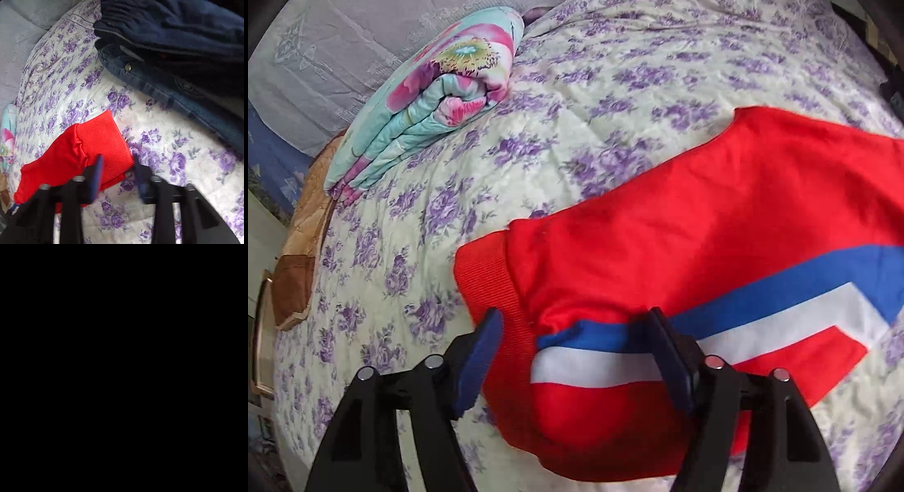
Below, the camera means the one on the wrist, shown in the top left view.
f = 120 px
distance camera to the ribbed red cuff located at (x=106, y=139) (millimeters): 129
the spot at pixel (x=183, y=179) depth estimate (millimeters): 89
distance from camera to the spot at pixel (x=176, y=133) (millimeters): 110
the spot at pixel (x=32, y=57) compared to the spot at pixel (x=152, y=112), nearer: spot at pixel (x=152, y=112)
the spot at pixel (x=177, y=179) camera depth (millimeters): 92
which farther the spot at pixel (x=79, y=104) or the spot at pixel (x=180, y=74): spot at pixel (x=79, y=104)
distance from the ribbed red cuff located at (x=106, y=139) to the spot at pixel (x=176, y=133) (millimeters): 77
